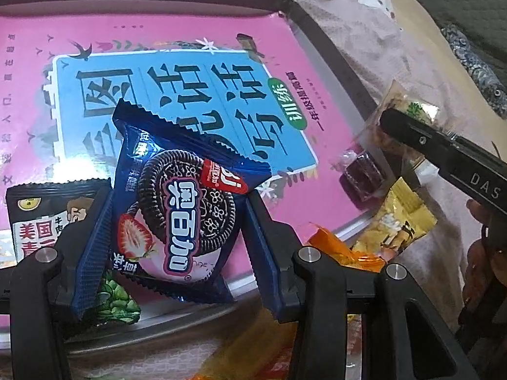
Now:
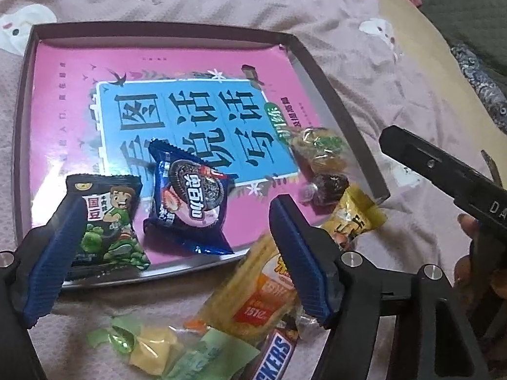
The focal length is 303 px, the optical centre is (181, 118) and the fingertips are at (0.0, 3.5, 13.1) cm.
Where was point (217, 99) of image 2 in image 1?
[210, 74]
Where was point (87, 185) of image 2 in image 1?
[34, 201]
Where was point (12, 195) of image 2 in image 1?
out of view
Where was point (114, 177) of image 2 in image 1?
[73, 183]
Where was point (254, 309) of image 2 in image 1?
[284, 362]
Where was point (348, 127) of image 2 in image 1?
[368, 108]
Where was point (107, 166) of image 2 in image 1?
[65, 168]
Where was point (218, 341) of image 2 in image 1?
out of view
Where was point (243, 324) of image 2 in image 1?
out of view
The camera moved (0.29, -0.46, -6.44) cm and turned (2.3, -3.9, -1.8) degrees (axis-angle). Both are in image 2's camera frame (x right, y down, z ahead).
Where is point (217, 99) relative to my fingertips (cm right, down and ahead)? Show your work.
In image 1: (210, 74)
Lens distortion: small
Without the rotation = (210, 74) rotated by (-2.3, 3.9, 1.8) degrees = (232, 87)
Shift in x = 232 - 217 = 15 px
Pixels from centre = 232 - 181 = 51 px
Depth = (focal length * move right - pixels from centre * move ahead) / shift = (303 * 0.29 - 51 * (-6.44)) / 15 = (87.87 - (-328.44)) / 15 = 416.31 / 15 = 27.8 cm
Right of the camera = (x - centre x) * depth / focal length = (217 - 181) * 27.8 / 303 = 3.3 cm
Down from the camera = (y - centre y) * depth / focal length = (99 - 118) * 27.8 / 303 = -1.7 cm
Offset = (right, down, depth) - fingertips = (3.3, -1.7, 27.8) - (0.0, 3.5, 13.1) = (3.3, -5.2, 14.7) cm
Is that point where the fingertips would close? no
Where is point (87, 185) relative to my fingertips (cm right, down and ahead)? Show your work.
In image 1: (34, 201)
Lens distortion: too large to triangulate
Depth by eye: about 18.5 cm
Right of the camera: about -6.0 cm
Down from the camera: about 4.3 cm
Offset = (right, down, depth) - fingertips = (-6.0, 4.3, 18.5) - (0.0, 3.5, 13.1) = (-6.0, 0.8, 5.4) cm
Is that point where the fingertips would close? no
